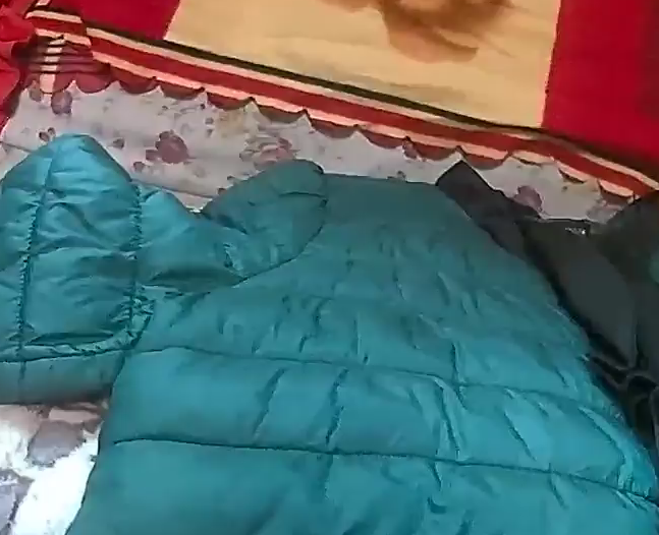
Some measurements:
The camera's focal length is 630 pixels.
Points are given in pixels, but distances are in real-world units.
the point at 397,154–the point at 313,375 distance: 10 inches.
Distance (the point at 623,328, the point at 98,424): 10 inches.
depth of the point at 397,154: 18 inches.
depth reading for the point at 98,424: 10 inches.
